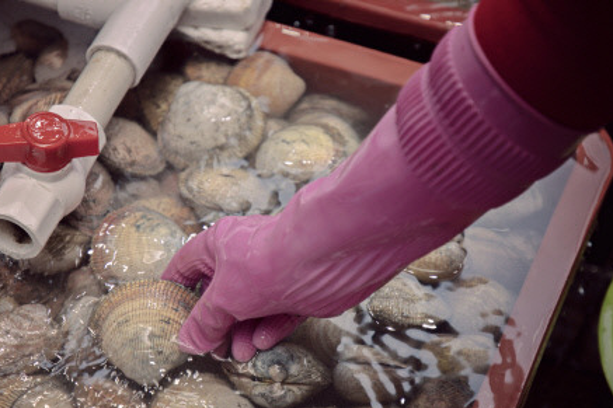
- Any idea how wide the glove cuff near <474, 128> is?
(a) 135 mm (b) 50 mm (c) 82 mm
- a
